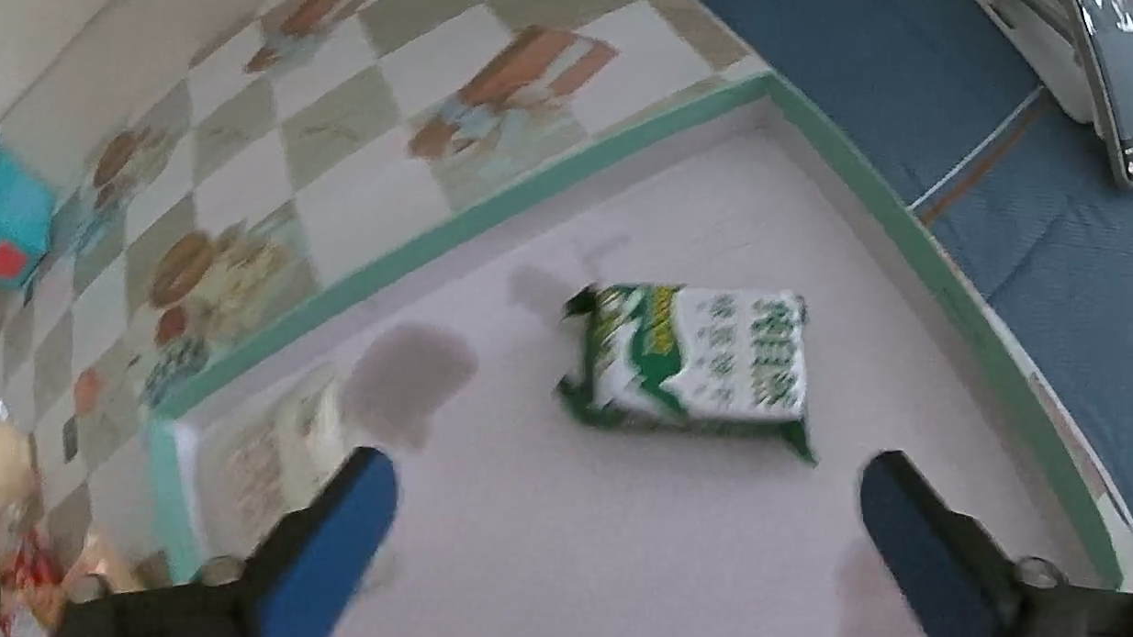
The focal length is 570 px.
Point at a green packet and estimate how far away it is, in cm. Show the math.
Location: (692, 359)
Opposite edges: (583, 364), (806, 378)
Span in pixels = sqrt((806 - 583)^2 + (378 - 364)^2) = 223 px
Actual span ≈ 6.7 cm
Depth = focal length * actual span / span in pixels = 570 * 6.7 / 223 = 17.1 cm
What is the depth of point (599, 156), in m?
0.20
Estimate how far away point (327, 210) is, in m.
0.24
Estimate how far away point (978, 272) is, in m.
0.20
